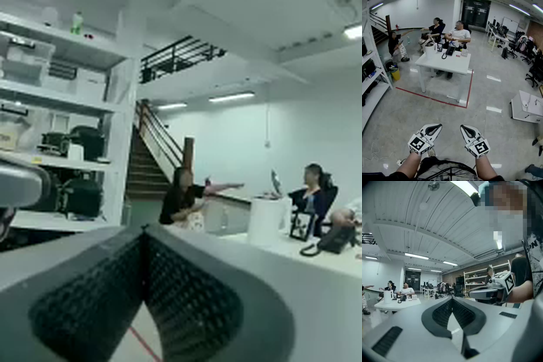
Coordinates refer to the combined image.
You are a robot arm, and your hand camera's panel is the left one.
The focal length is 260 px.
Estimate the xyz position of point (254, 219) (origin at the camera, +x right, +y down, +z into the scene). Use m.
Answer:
(0.355, 0.196, 1.302)

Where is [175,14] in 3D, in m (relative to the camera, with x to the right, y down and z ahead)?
(-0.036, -1.808, 2.484)

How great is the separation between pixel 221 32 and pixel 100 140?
2190 millimetres

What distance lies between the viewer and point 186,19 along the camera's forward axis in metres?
2.595

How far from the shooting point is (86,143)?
1839 millimetres

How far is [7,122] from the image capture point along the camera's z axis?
1422mm

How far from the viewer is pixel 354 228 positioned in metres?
1.230

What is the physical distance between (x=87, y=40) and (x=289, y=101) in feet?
14.198

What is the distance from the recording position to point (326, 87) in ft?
13.863

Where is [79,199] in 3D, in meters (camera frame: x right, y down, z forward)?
(-0.729, 0.156, 1.863)

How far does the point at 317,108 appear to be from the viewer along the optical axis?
4386 mm

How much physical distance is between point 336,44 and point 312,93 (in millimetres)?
1592

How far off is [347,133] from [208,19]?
3.011 meters

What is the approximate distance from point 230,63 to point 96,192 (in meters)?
3.665

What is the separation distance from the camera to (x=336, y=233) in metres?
1.242

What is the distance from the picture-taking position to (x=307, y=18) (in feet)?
8.478

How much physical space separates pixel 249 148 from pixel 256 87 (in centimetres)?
132.7

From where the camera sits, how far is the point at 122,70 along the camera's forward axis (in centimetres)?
216.4
